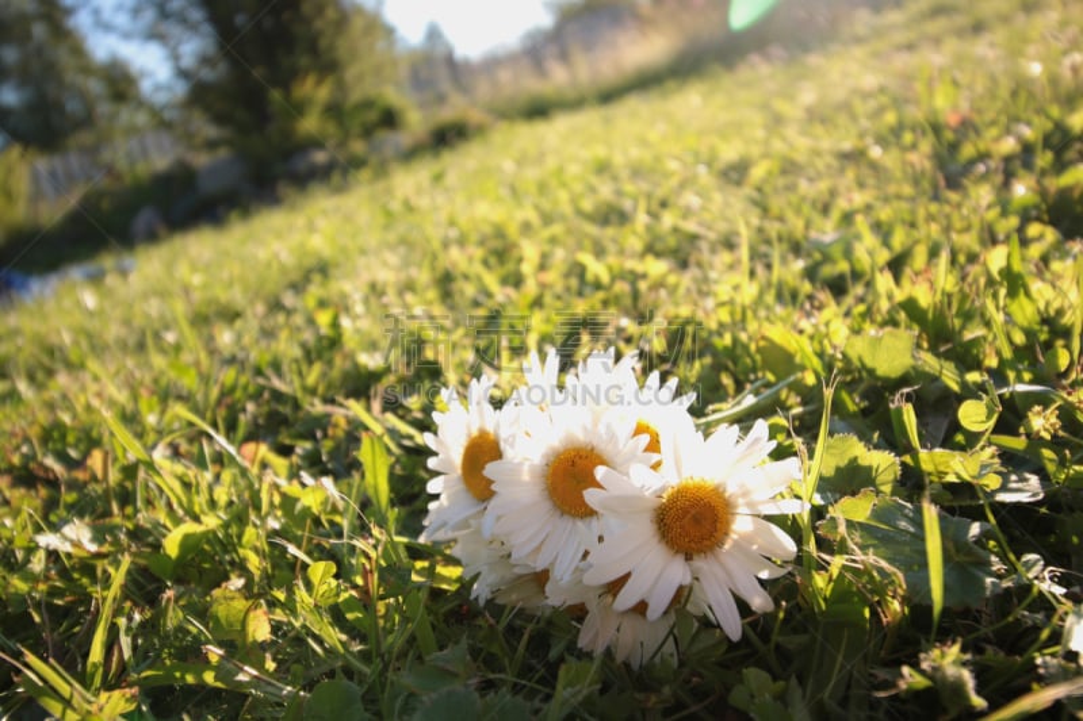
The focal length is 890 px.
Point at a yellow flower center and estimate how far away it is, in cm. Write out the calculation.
Pixel: (642, 603)
Edges: (605, 587), (680, 603)
Span in pixels = √((680 - 605)² + (603 - 587)²) = 77 px
Physical span ≈ 2.0 cm
Distance = focal length × physical span / span in pixels = 890 × 2.0 / 77 = 23.1 cm
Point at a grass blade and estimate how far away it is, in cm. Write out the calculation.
Pixel: (933, 557)
Edges: (926, 497), (934, 637)
Span in pixels = √((934 - 926)² + (637 - 497)²) = 140 px
Physical span ≈ 3.2 cm
Distance = focal length × physical span / span in pixels = 890 × 3.2 / 140 = 20.3 cm
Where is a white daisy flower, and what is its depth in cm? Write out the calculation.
Pixel: (695, 524)
Edges: (589, 583), (798, 467)
Span in pixels = √((798 - 589)² + (583 - 467)²) = 239 px
Physical span ≈ 5.8 cm
Distance = focal length × physical span / span in pixels = 890 × 5.8 / 239 = 21.6 cm
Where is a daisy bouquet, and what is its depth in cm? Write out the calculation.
Pixel: (607, 503)
Edges: (425, 441), (788, 560)
Span in pixels = √((788 - 425)² + (560 - 441)²) = 382 px
Physical span ≈ 9.8 cm
Distance = focal length × physical span / span in pixels = 890 × 9.8 / 382 = 22.8 cm
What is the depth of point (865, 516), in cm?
23.3
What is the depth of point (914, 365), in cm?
30.2
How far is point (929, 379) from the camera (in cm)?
30.1
